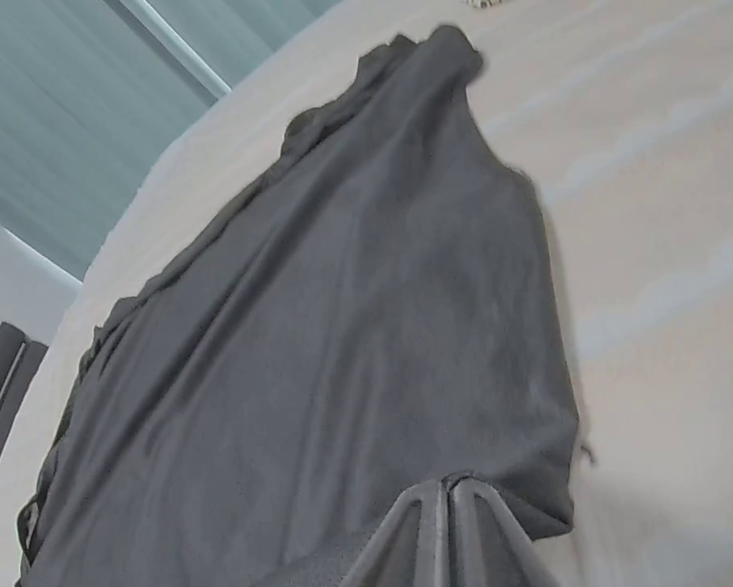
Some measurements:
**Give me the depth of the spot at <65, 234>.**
Around 2.108 m.

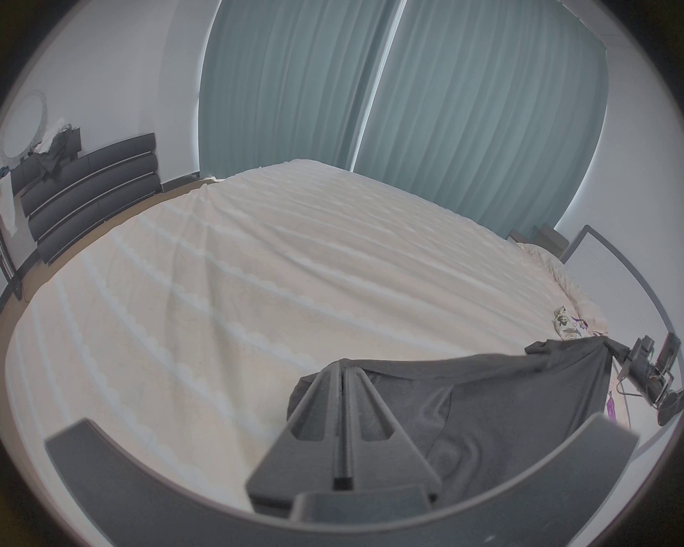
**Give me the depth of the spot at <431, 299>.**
Around 0.309 m.

